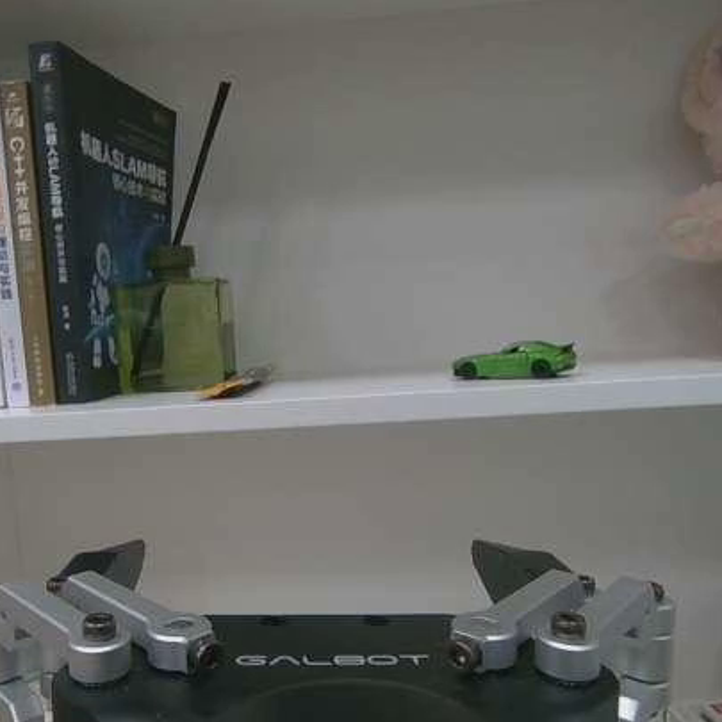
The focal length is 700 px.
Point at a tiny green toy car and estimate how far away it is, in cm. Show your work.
Pixel: (516, 362)
Opposite edges: (457, 360), (576, 360)
Apparent size = 576 − 457 = 119 px
Actual size ≈ 7.8 cm
Distance from the camera = focal length × actual size / apparent size = 700 × 7.8 / 119 = 45.9 cm
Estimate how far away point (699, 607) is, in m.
0.669
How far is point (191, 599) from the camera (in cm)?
72.0
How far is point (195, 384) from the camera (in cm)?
56.6
